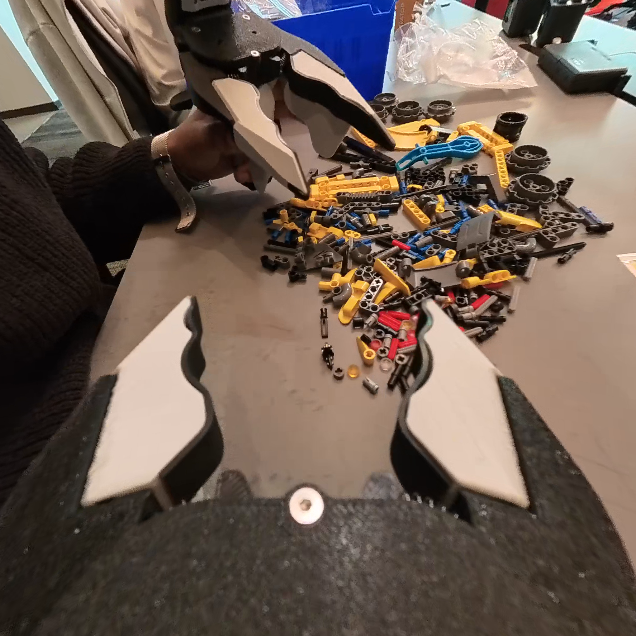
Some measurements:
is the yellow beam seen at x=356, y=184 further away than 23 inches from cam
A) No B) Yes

A

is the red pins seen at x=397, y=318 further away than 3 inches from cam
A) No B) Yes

B

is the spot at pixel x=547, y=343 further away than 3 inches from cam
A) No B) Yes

B

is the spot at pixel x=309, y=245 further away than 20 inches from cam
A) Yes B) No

B

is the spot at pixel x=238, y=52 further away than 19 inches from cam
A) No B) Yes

A

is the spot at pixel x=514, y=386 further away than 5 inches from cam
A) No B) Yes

A

